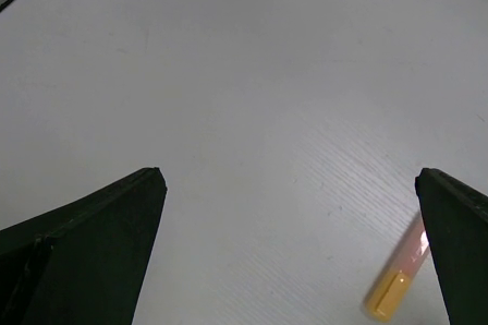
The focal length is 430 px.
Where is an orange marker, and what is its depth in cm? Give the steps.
Pixel: (382, 301)
Edge pixels: (389, 262), (413, 277)
Size in the image = √((413 - 389)² + (277 - 262)²) = 28 px
Actual size ≈ 2.6 cm
Distance from the camera = focal length · actual size / size in the image = 430 · 2.6 / 28 = 39.9 cm
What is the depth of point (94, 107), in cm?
35.2
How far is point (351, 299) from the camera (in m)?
0.375
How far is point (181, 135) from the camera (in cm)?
36.4
